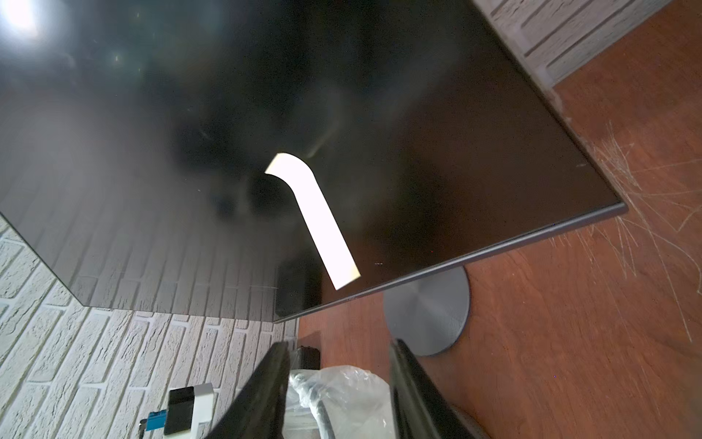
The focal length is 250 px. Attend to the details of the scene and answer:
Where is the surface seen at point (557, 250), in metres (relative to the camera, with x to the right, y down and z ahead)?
(0.287, 0.042, 0.323)

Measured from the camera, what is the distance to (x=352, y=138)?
0.394 ft

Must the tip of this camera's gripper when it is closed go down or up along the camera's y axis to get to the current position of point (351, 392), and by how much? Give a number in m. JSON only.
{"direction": "down", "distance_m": 0.100}

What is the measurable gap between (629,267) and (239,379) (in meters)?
0.933

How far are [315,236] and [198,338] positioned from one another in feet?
2.777

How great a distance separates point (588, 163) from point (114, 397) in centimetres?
96.2

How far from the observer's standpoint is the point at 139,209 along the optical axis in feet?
0.563

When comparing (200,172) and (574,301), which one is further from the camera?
(574,301)

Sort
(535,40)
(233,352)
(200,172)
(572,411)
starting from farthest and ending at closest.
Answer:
(233,352) → (535,40) → (572,411) → (200,172)

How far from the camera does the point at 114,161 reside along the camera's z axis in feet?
0.436

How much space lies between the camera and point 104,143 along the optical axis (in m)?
0.123

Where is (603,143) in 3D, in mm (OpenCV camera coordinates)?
(341, -87, 317)

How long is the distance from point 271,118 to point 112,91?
0.206 feet

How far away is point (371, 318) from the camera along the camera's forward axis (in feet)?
1.893

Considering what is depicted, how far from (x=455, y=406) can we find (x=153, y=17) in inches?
19.38

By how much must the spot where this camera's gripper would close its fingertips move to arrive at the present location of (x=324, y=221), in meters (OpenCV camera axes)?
(-0.008, -0.048, 0.031)

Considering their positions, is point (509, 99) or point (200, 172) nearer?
point (509, 99)

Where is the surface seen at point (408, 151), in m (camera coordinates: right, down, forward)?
(0.036, -0.031, 0.127)

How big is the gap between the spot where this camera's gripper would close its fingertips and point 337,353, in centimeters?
61.8

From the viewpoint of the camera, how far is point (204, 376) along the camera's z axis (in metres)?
0.740

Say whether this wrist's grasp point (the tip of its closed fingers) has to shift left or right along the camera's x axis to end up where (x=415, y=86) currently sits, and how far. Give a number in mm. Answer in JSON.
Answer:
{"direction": "right", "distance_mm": 30}

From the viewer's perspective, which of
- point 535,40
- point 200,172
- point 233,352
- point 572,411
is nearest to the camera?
point 200,172

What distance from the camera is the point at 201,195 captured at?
15.9cm

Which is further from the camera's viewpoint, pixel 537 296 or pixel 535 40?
pixel 535 40

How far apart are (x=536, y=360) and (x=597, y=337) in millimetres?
69

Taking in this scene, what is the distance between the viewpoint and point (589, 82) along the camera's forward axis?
1.149 feet

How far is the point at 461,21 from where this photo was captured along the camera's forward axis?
79 mm
